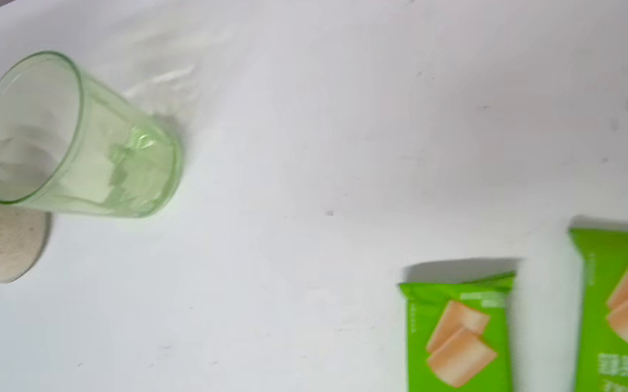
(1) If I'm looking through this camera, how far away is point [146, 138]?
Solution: 278mm
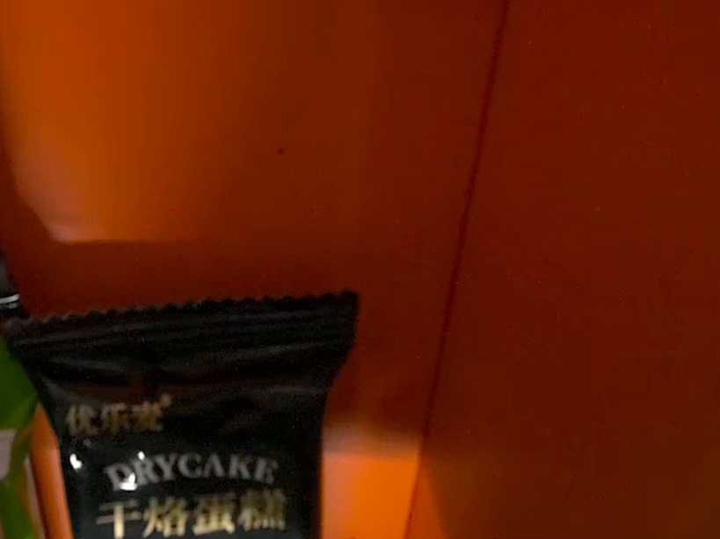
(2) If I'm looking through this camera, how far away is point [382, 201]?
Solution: 102mm
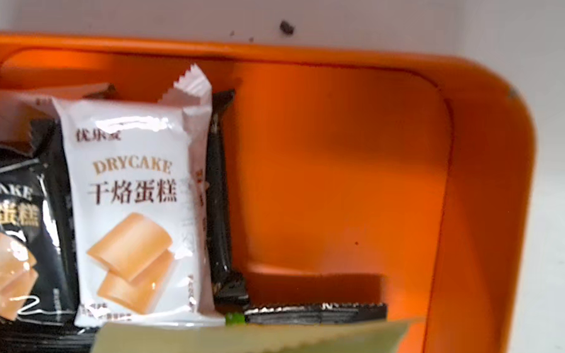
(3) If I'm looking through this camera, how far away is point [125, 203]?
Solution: 136mm
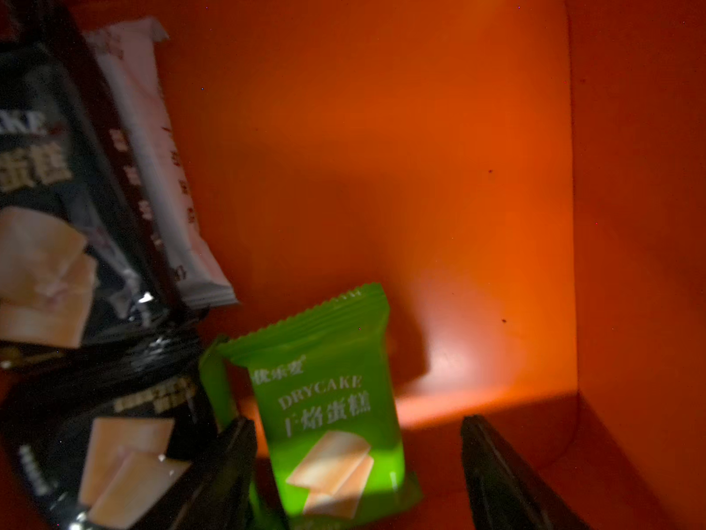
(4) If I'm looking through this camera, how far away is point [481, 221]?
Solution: 107mm
